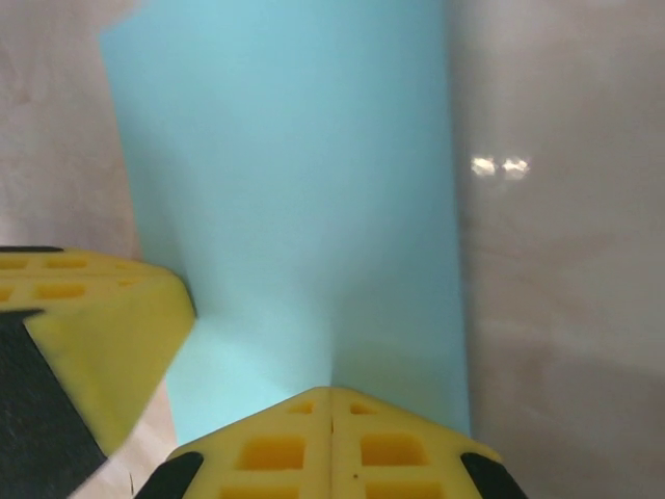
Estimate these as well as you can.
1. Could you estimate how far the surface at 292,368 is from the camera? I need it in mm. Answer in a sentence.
As far as I can tell, the surface at 292,368 is 99mm from the camera.
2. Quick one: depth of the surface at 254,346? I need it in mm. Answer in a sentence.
The range from the camera to the surface at 254,346 is 103mm.
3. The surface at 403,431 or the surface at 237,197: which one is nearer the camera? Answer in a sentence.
Out of the surface at 403,431 and the surface at 237,197, closest to the camera is the surface at 403,431.
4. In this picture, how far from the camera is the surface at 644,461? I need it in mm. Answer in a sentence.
Looking through the camera, the surface at 644,461 is about 65mm away.
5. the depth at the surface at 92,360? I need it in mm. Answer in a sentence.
The depth of the surface at 92,360 is 80mm.
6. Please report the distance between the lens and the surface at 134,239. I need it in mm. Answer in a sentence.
The z-distance from the camera to the surface at 134,239 is 118mm.
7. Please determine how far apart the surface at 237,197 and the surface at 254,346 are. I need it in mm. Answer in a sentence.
The actual distance between the surface at 237,197 and the surface at 254,346 is close to 38mm.
